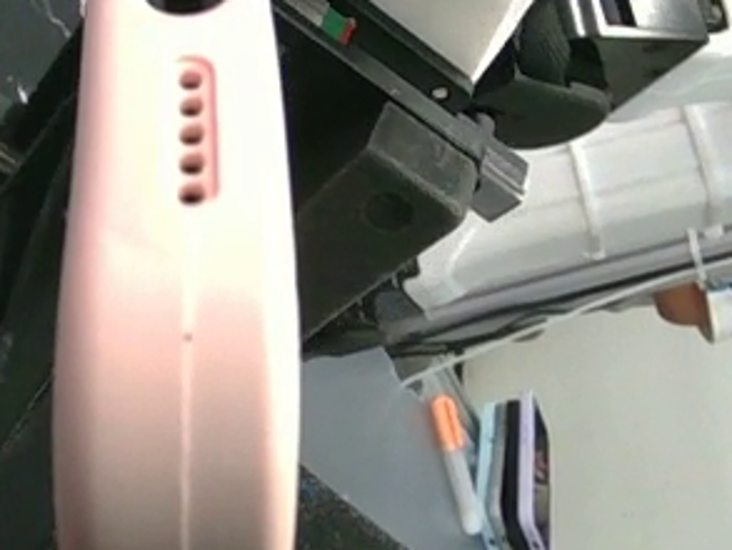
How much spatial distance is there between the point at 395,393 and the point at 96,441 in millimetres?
834

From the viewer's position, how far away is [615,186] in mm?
505

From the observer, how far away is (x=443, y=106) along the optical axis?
190 mm

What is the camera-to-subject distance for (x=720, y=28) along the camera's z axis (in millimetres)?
316

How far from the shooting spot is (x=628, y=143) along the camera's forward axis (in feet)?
1.666

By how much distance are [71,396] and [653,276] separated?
73.2 centimetres

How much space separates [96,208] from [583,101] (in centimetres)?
24.9

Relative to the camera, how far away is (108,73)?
70 millimetres

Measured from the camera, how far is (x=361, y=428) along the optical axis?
0.799 meters

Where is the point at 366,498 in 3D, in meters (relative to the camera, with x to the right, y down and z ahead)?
(-0.003, 0.158, 0.777)

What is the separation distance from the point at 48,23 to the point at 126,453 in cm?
55.1

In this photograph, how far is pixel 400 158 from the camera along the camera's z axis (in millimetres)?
174

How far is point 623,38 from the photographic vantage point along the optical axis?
11.56 inches

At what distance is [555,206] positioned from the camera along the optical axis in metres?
0.510

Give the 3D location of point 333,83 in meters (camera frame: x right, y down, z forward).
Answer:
(-0.006, -0.031, 0.179)

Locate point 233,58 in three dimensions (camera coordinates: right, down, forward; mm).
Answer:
(-9, -14, 71)
